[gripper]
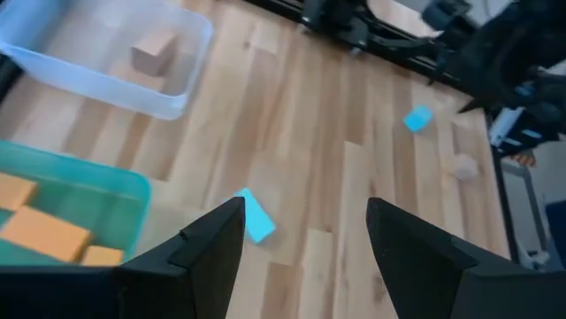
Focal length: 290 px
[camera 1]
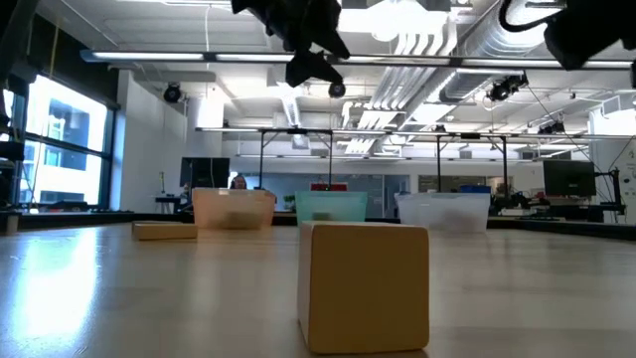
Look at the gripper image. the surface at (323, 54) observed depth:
48.9 centimetres.
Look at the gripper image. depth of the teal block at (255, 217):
33.3 centimetres.
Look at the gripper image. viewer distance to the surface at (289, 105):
42.6 centimetres.
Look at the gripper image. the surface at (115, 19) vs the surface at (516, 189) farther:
The surface at (516, 189).
